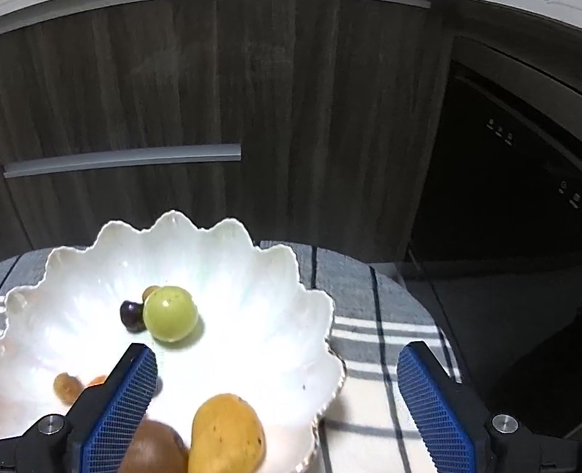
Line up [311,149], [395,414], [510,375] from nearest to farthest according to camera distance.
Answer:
[395,414] → [510,375] → [311,149]

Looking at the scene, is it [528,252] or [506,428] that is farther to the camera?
[528,252]

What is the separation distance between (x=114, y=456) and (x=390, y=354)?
28.6cm

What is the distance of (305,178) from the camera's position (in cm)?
81.0

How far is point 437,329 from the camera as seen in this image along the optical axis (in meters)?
0.35

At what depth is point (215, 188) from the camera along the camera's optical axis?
80.4cm

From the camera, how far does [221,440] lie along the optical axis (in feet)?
0.69

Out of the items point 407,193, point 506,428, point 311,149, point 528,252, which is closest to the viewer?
point 506,428

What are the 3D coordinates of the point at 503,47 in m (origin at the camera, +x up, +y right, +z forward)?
(0.287, 0.325, 0.454)

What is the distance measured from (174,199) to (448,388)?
2.595 ft

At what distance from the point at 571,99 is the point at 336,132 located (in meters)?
0.48

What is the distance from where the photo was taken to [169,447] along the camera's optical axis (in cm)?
19.7

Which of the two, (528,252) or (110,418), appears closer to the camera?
(110,418)

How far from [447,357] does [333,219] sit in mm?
589

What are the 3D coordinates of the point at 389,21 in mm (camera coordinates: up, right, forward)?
(401, 187, 606)

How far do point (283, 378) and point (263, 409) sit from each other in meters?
0.03

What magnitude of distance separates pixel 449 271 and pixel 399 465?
0.54m

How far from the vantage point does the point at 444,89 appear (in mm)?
662

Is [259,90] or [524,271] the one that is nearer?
[524,271]

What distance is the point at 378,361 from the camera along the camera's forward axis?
31.6cm

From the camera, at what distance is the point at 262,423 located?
0.26 meters

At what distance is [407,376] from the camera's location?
10.3 cm

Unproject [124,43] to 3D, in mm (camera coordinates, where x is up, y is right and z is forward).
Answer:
(361, -304, 585)
